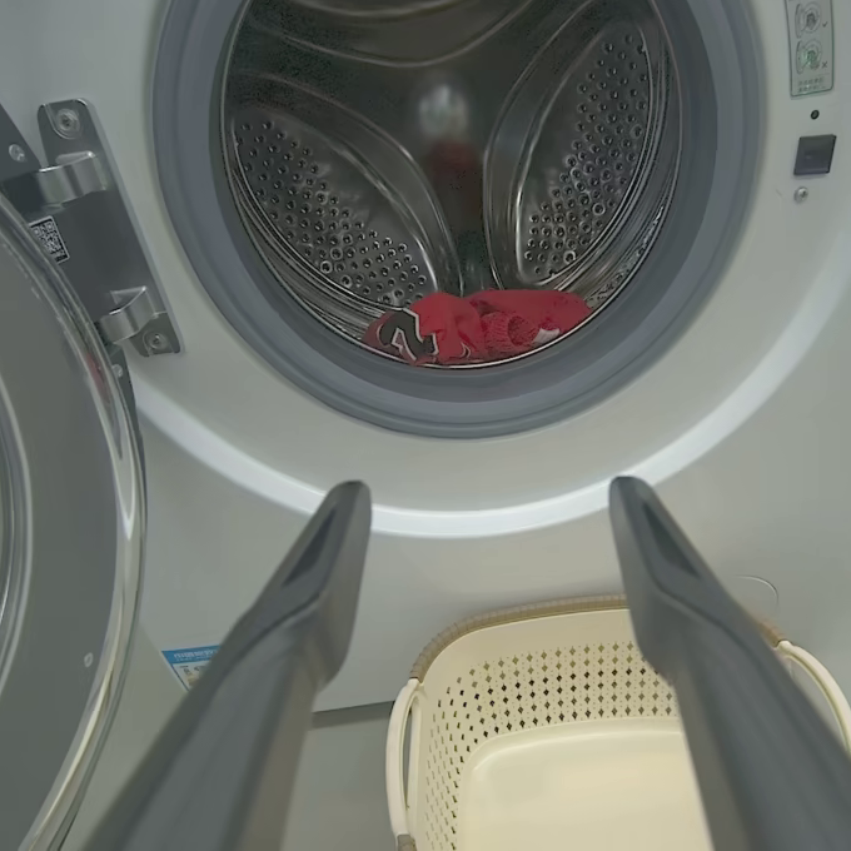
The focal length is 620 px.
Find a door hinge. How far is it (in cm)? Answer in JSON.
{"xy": [70, 198], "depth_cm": 27.8}
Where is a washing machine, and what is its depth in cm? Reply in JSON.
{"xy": [154, 160], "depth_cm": 30.1}
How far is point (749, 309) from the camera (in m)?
0.373
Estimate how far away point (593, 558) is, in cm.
45.0
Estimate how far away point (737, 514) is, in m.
0.440
